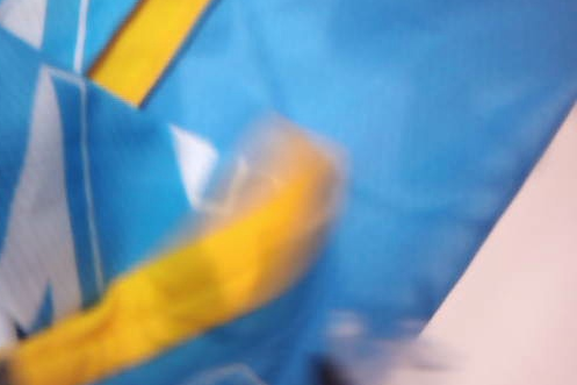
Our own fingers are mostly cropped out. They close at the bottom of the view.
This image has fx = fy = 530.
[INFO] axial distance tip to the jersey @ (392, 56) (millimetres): 118
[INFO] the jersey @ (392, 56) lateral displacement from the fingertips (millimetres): right 71
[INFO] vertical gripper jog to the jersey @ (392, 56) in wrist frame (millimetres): up 21
